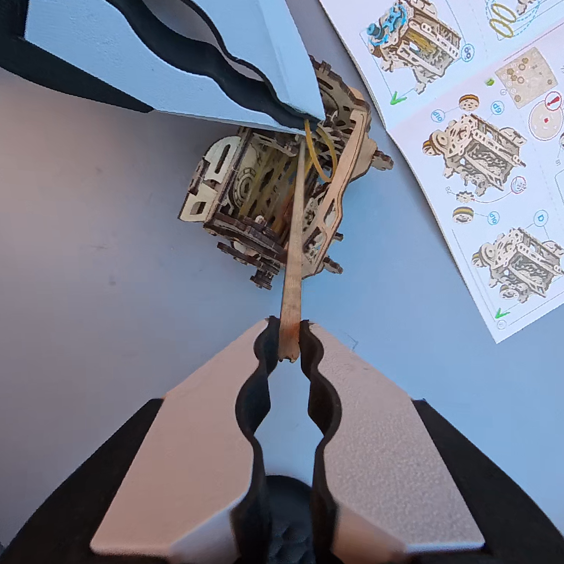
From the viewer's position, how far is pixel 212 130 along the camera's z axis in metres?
0.254

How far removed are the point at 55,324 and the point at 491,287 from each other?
276 mm

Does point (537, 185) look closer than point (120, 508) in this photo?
No

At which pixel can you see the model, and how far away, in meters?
(257, 192), 0.200 meters

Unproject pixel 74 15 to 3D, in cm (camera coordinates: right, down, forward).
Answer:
(-6.1, -7.5, 13.6)

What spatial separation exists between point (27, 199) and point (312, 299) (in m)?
0.176

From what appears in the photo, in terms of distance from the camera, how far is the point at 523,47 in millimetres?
262

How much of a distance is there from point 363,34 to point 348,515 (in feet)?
0.865

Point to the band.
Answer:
[321, 151]

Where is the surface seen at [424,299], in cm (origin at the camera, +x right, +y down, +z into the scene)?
(9.3, 1.4, 25.6)

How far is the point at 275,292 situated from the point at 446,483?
190mm

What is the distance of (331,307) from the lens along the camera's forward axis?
0.253 m

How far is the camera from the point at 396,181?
258mm

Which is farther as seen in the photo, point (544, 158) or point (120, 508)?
point (544, 158)

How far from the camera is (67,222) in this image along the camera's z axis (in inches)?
9.80

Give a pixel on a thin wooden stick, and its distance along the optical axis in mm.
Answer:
[295,233], 170 mm

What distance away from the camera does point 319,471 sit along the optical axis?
7.1 cm

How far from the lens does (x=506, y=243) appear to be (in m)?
0.257

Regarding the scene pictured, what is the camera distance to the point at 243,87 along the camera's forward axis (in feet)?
0.544

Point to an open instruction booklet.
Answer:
(512, 115)
